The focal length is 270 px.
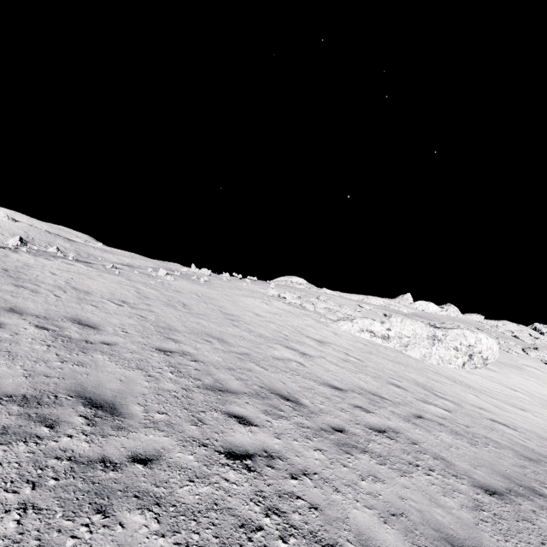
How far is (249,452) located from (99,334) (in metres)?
5.23

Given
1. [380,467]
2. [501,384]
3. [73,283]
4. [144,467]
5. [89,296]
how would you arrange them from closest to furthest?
[144,467], [380,467], [89,296], [73,283], [501,384]

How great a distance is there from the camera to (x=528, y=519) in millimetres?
4855

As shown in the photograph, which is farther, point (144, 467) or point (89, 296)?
point (89, 296)

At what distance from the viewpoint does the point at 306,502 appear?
361 centimetres

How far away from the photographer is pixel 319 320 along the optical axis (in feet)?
62.0

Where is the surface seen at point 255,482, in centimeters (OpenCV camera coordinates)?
(-24, 282, 369)

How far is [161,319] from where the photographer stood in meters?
10.4

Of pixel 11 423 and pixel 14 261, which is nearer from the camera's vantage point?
pixel 11 423

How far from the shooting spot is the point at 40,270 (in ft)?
39.9

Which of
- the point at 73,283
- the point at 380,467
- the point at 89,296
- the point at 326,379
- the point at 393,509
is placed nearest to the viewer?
the point at 393,509

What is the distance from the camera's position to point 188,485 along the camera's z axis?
3.29 meters

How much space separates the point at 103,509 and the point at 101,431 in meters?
1.29

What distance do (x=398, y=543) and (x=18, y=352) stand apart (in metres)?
6.82

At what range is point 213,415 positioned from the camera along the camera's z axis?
197 inches

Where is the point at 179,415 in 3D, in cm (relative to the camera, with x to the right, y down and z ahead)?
(-161, 243, 468)

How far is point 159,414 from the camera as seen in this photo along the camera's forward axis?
4.53 m

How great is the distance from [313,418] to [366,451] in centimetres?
124

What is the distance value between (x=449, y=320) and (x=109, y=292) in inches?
1544

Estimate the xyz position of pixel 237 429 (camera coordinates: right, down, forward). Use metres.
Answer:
(-0.64, 2.74, 4.81)

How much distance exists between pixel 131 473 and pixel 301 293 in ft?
80.3

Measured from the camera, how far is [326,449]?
16.6ft

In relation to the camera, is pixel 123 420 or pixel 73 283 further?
pixel 73 283
